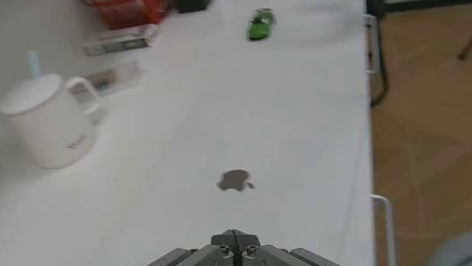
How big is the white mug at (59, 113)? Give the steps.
Physical span ~ 12.0 cm
Edges: (20, 140), (95, 89)
Apparent span = sqrt((95 - 20)**2 + (140 - 89)**2) = 91 px
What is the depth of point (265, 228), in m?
0.302
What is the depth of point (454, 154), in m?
1.364
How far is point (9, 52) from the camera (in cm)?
61.4
